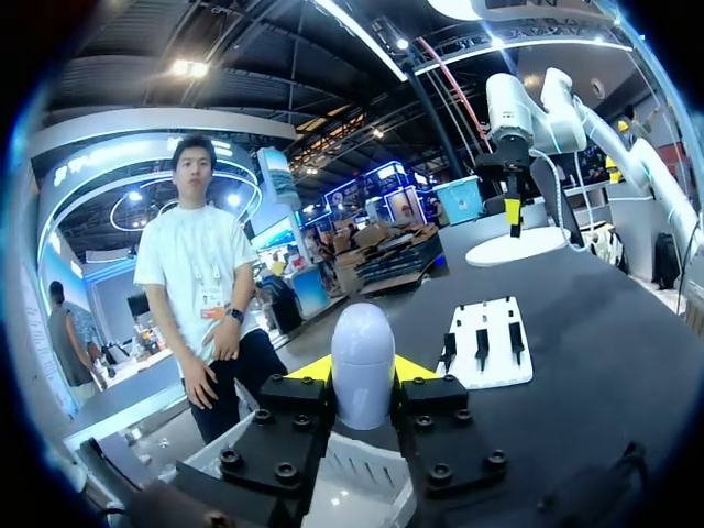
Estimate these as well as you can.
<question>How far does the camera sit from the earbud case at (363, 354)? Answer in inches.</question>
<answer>3.1 in.</answer>
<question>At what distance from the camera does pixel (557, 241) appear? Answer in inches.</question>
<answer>30.7 in.</answer>
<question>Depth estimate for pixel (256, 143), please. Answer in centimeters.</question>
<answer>345.1 cm.</answer>
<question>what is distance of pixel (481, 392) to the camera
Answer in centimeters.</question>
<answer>25.1 cm.</answer>
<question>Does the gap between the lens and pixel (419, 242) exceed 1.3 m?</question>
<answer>Yes.</answer>
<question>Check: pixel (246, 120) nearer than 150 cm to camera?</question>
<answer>No.</answer>
